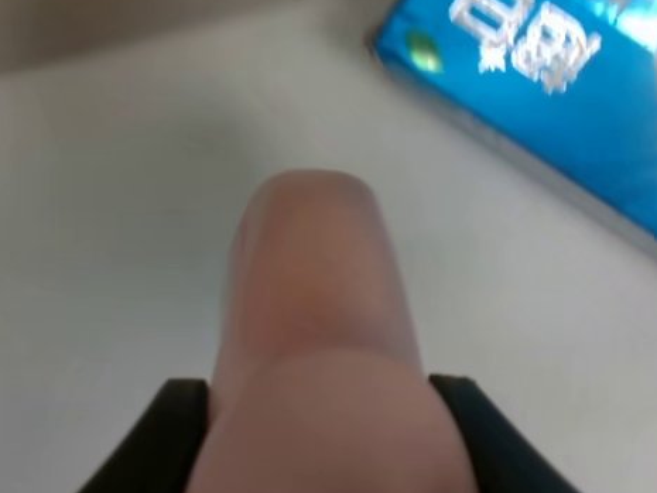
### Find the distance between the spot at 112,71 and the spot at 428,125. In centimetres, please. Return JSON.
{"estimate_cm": 10}

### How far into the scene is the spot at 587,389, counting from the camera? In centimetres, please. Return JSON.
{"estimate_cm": 25}

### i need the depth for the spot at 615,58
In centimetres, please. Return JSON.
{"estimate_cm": 19}

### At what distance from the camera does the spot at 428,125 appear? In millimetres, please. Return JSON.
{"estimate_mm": 248}

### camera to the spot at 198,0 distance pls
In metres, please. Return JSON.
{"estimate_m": 0.26}

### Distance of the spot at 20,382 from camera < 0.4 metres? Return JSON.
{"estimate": true}

